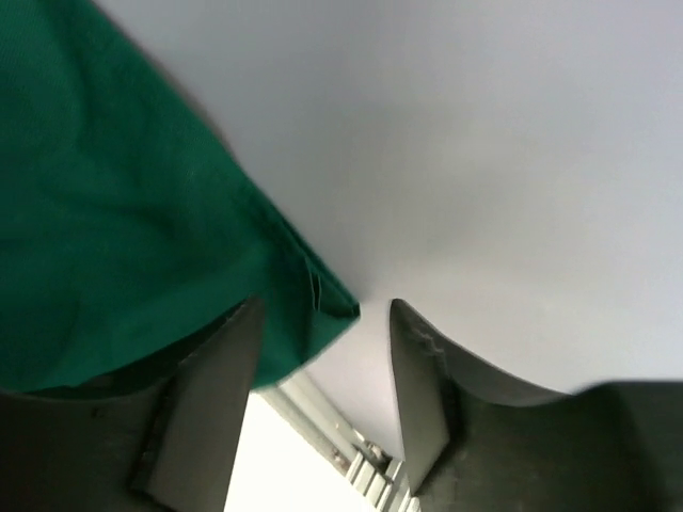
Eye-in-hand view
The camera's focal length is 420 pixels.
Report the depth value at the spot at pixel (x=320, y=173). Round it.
It's about 14 cm away.
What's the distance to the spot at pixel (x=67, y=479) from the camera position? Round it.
The camera is 5 cm from the spot at pixel (x=67, y=479).
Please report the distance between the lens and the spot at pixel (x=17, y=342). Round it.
It's roughly 15 cm from the lens.
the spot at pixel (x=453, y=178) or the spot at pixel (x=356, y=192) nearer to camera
Going with the spot at pixel (x=453, y=178).
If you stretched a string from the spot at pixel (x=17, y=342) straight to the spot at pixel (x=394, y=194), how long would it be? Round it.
Roughly 14 cm.
